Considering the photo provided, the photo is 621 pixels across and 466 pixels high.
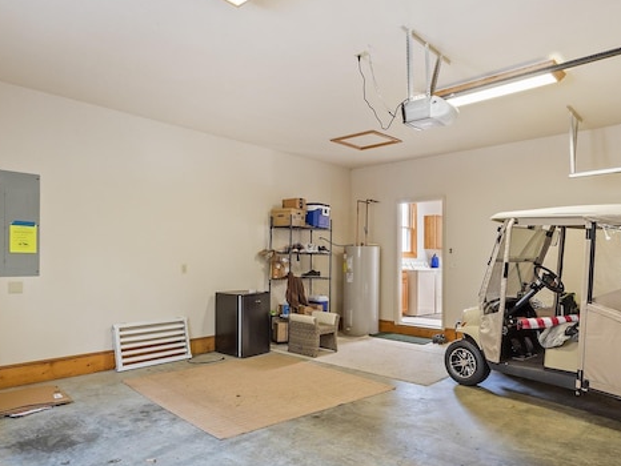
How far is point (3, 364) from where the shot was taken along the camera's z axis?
14.6ft

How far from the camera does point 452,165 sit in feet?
22.0

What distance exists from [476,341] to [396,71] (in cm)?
274

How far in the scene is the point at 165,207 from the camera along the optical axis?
18.7 ft

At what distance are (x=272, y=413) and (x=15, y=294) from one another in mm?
2912

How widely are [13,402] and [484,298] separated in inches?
174

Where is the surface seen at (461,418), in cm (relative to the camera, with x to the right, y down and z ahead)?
(127, 155, 347)

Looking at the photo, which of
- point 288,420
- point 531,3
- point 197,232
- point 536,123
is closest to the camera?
point 531,3

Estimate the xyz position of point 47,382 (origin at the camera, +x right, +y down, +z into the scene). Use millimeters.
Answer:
(-2704, 1558, 4635)

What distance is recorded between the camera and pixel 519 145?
5.96 meters

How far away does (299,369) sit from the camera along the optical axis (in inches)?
199

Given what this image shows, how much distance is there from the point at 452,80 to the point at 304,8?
1.73 m

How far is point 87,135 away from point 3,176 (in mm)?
939

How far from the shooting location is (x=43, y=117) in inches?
189

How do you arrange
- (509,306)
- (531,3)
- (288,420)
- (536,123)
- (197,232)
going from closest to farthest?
(531,3) → (288,420) → (509,306) → (536,123) → (197,232)

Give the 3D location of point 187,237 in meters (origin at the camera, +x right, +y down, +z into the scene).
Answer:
(-1.62, 0.07, 5.89)

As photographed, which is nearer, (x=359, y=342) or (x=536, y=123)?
(x=536, y=123)

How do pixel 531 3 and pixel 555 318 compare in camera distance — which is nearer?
pixel 531 3

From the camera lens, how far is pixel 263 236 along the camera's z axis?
22.2 ft

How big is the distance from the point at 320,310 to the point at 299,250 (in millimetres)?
1013

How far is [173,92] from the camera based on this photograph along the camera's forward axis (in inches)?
181

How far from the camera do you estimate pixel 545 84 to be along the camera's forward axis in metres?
3.87

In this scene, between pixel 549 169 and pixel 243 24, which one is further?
pixel 549 169
